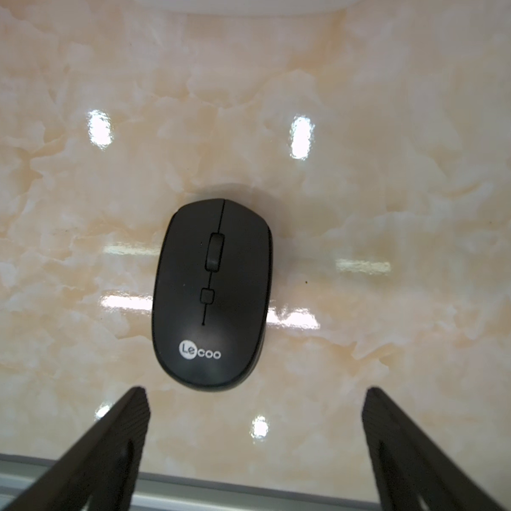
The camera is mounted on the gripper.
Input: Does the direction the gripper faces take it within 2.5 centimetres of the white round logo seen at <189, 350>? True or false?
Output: false
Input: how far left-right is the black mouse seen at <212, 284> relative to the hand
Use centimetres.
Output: left 2.1 centimetres
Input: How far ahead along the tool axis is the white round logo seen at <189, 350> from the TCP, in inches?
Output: approx. 1.5 inches
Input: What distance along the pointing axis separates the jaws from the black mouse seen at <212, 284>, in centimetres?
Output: approx. 5.0 centimetres
